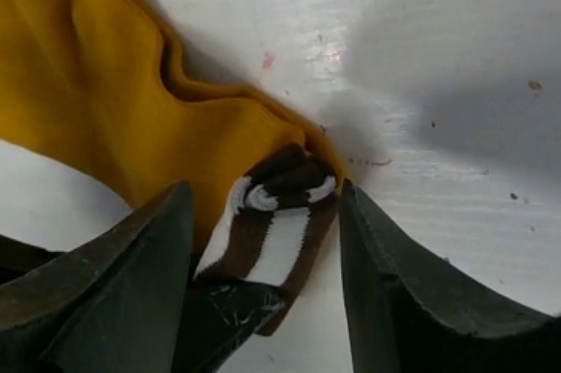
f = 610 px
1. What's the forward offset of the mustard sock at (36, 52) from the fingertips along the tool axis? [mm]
81 millimetres
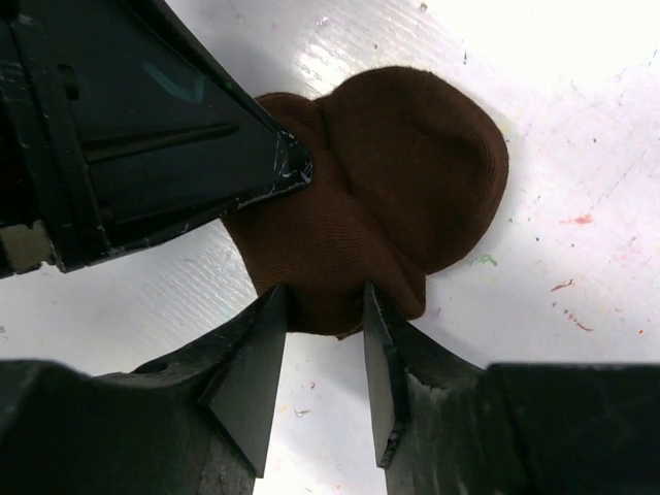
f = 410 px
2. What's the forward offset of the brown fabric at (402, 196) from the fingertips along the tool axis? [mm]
31 millimetres
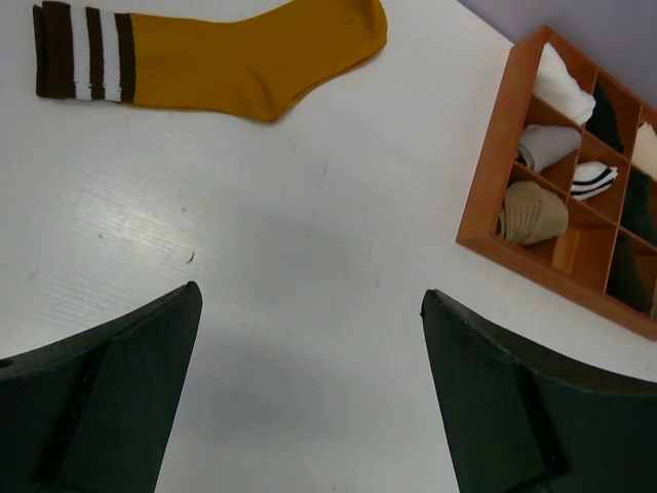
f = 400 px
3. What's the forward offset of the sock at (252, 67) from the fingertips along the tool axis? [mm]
271 millimetres
